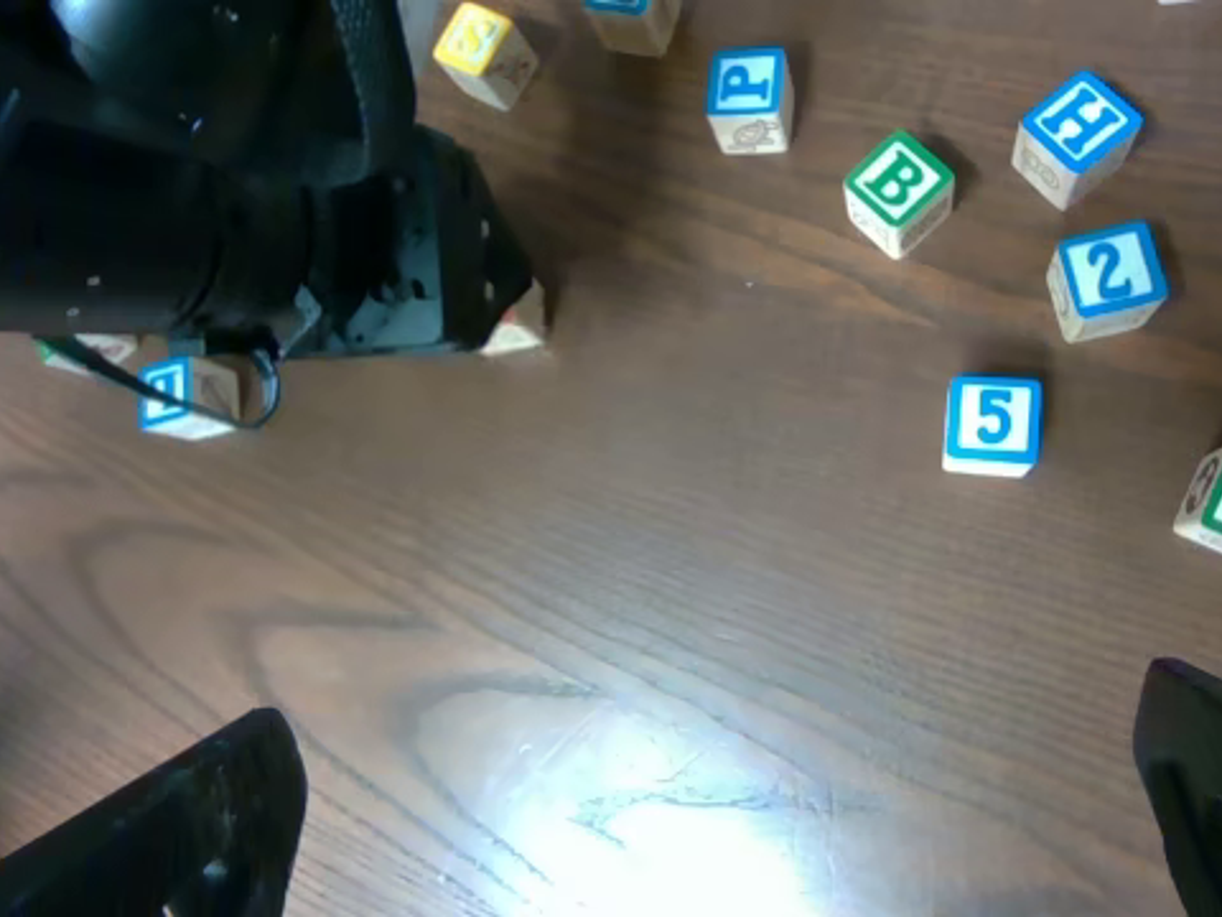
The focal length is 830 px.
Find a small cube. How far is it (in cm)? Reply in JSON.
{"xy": [897, 187], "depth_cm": 30.4}
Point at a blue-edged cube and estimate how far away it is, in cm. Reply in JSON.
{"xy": [994, 406], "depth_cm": 28.2}
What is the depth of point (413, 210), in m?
0.242
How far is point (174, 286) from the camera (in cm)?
19.0
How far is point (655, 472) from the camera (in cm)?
34.2
